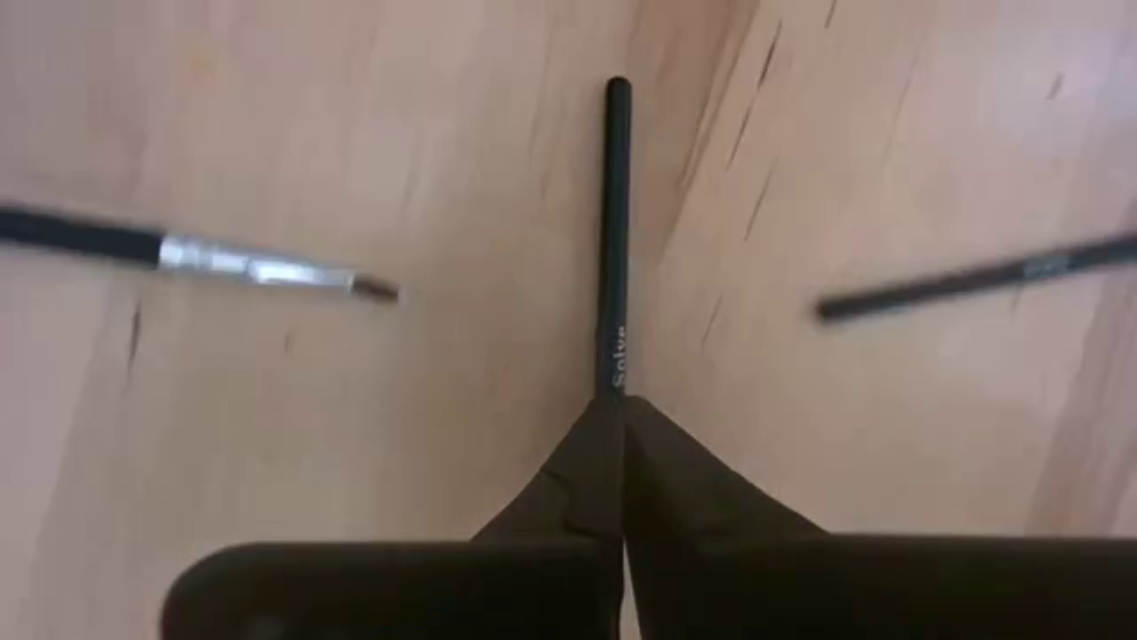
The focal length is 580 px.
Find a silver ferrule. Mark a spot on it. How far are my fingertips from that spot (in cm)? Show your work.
Where the fingertips would meet: pixel (618, 421), depth ≈ 10.9 cm
Silver ferrule: pixel (190, 255), depth ≈ 9.6 cm
Ahead = object depth - fingertip depth = 9.6 - 10.9 = -1.3 cm
Right of the fingertips ≈ -7.3 cm
Down from the fingertips ≈ -3.0 cm
Total distance = √(ahead² + right² + down²) = √((-1.3)² + (-7.3)² + (-3.0)²) = 8.0 cm
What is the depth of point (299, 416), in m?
0.102
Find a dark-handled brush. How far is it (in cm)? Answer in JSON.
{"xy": [38, 228], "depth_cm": 9.1}
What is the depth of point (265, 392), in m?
0.101
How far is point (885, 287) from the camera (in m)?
0.122
